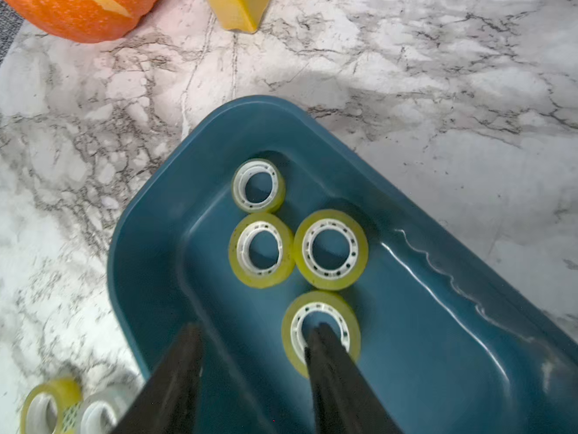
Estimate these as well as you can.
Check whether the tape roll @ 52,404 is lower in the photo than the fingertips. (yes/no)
yes

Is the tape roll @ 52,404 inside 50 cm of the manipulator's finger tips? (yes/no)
yes

